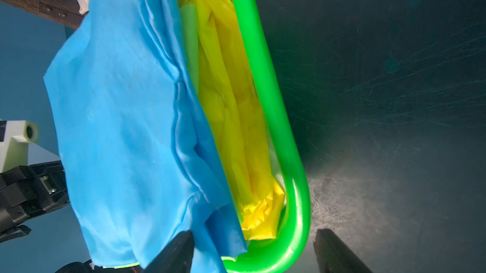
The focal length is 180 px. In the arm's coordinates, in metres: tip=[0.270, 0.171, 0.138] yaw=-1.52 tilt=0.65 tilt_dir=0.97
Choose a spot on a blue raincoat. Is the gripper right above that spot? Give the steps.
Blue raincoat: pixel (119, 129)
Spot straight below the gripper: (278, 216)
Error right in the picture ≈ -0.100 m
Error up in the picture ≈ 0.058 m
Picture right, in the arm's axes = (cos(yaw), sin(yaw)) = (cos(-1.52), sin(-1.52)) = (0.051, -0.999)
Picture up, in the arm's axes = (-sin(yaw), cos(yaw)) = (0.999, 0.051)
Move = error right × picture right + error up × picture up = -0.100 × (0.051, -0.999) + 0.058 × (0.999, 0.051) = (0.053, 0.103) m
New position = tip + move = (0.270, 0.171) + (0.053, 0.103) = (0.323, 0.274) m
Length of the move = √(0.053² + 0.103²) = 0.116 m
Lined up (within 0.02 m)? 0.116 ≥ 0.02, so no
